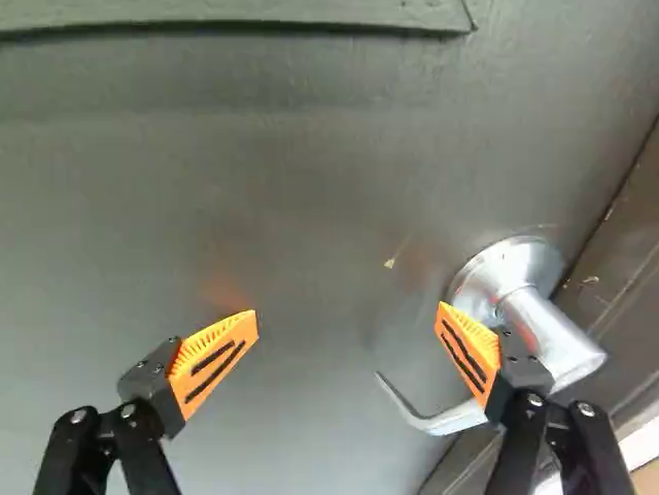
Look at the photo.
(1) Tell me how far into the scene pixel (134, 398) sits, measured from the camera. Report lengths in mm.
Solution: 103
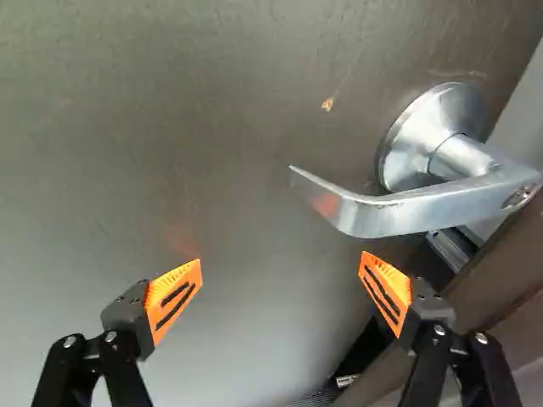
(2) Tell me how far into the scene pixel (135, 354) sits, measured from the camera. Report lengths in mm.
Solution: 100
